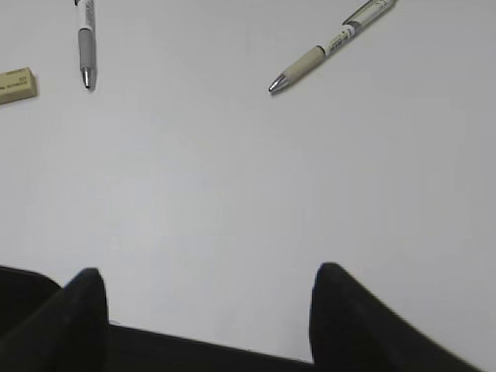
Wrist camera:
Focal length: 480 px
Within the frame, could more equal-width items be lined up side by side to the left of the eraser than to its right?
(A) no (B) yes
A
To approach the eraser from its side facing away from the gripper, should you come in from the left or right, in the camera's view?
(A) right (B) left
B
